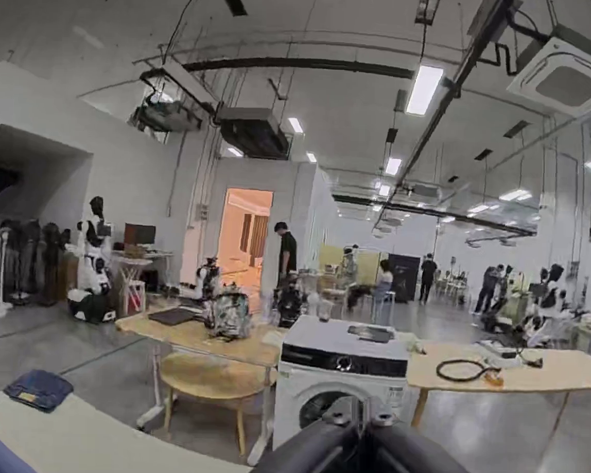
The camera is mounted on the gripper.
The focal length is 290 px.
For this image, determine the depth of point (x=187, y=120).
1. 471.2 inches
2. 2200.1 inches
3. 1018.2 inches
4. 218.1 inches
4
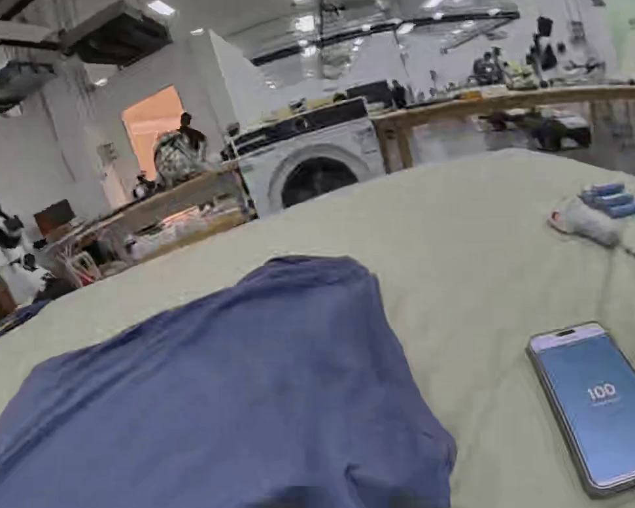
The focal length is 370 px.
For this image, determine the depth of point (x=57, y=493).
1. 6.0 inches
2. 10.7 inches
2
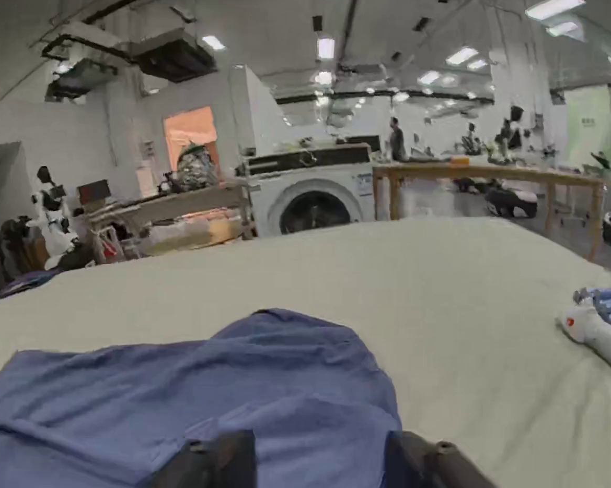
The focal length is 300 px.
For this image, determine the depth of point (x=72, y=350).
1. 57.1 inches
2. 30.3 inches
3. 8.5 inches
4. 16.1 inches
4
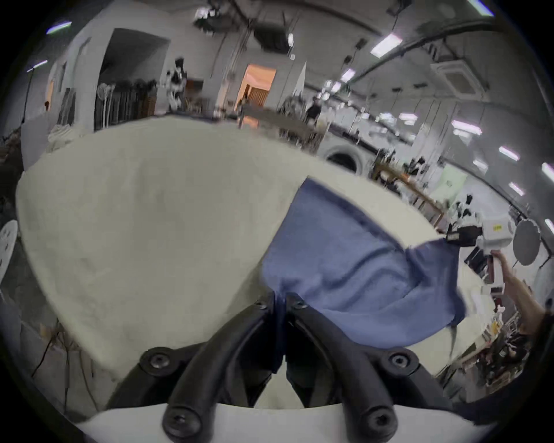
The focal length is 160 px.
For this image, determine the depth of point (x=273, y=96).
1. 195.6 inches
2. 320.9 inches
1
